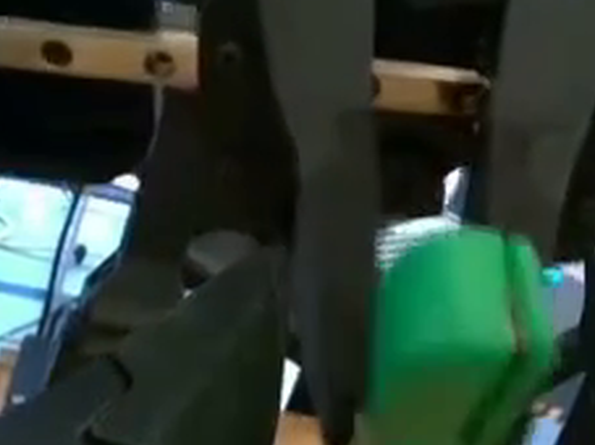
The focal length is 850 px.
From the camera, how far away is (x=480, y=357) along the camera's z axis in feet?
0.31

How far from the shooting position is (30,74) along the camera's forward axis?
0.18 meters

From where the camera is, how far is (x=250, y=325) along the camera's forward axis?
0.278 feet

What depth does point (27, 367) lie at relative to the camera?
0.70 m

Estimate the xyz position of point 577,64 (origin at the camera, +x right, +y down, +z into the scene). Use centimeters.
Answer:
(4.8, -2.7, 14.1)

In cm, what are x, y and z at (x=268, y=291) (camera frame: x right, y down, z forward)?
(-0.3, 0.7, 9.3)

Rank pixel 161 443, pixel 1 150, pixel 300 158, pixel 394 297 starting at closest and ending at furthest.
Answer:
pixel 161 443, pixel 394 297, pixel 300 158, pixel 1 150

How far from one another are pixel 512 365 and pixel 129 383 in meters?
0.04

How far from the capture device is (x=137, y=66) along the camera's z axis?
17.0 cm

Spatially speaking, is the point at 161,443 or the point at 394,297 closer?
the point at 161,443

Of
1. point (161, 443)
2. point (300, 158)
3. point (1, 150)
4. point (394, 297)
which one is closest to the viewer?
point (161, 443)

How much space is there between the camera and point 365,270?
0.12 meters

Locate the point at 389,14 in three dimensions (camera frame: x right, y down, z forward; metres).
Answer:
(0.019, -0.042, 0.168)

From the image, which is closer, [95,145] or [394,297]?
[394,297]

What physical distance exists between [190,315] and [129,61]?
96 millimetres

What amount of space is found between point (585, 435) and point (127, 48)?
1.943 ft

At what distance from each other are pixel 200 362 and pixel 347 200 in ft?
0.17

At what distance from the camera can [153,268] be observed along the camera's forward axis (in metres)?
0.55

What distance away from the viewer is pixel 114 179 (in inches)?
7.39

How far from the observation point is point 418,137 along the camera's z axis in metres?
0.18

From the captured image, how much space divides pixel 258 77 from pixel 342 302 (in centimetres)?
5.4

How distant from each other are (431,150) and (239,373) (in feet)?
0.37
